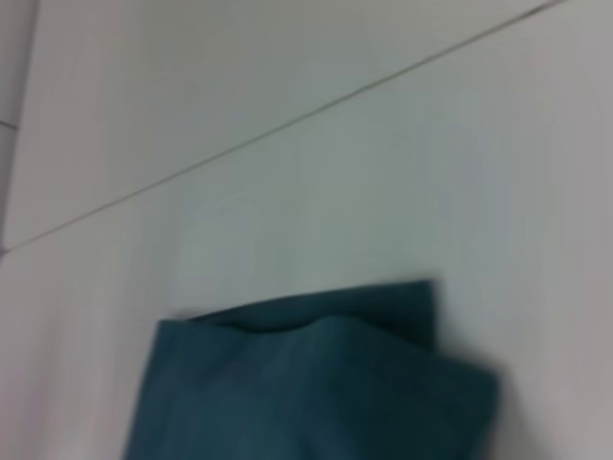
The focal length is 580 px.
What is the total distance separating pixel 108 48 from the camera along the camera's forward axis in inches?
26.65

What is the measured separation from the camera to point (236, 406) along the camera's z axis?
0.34m

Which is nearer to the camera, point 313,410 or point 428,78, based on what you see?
point 313,410

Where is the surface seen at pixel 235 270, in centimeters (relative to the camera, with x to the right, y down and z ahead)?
(-5.6, 2.8, 42.3)

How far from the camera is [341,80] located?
395 mm

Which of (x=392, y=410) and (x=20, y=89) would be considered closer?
(x=392, y=410)

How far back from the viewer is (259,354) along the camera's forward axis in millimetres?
356

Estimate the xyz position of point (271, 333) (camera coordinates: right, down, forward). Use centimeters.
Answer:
(-2.6, 6.5, 37.2)

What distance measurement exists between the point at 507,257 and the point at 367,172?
10.9 cm

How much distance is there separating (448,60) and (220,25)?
0.26 m

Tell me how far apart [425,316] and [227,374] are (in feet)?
0.46

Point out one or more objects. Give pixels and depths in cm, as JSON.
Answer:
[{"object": "folded shirt", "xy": [315, 379], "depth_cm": 30.0}]

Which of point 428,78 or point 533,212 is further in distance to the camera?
point 428,78

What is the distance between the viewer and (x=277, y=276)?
391 mm

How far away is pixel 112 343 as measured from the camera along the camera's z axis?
1.699 ft

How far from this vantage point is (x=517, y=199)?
0.939 feet

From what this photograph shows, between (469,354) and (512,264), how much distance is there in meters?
0.05

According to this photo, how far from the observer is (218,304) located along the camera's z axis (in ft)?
1.40
